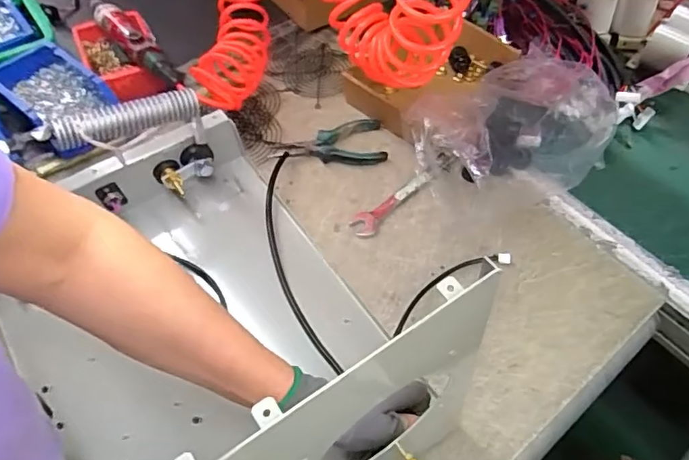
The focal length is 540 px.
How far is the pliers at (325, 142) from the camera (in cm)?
74.1
